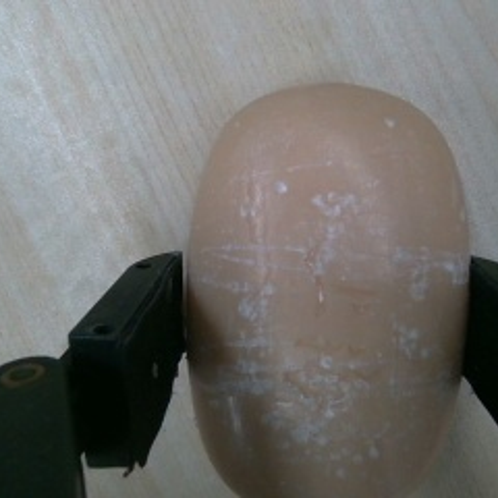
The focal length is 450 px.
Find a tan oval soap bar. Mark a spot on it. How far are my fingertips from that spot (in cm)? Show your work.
Where the fingertips would meet: at (308, 275), depth ~ 11.2 cm
Tan oval soap bar: at (326, 258), depth ~ 7.3 cm
Ahead = object depth - fingertip depth = 7.3 - 11.2 = -3.9 cm
Right of the fingertips ~ 0.0 cm
Down from the fingertips ~ -0.5 cm
Straight-line distance = sqrt(ahead**2 + right**2 + down**2) = sqrt((-3.9)**2 + 0.0**2 + (-0.5)**2) = 3.9 cm
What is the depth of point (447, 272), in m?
0.078
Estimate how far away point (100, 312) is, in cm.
7.0
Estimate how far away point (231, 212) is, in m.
0.076
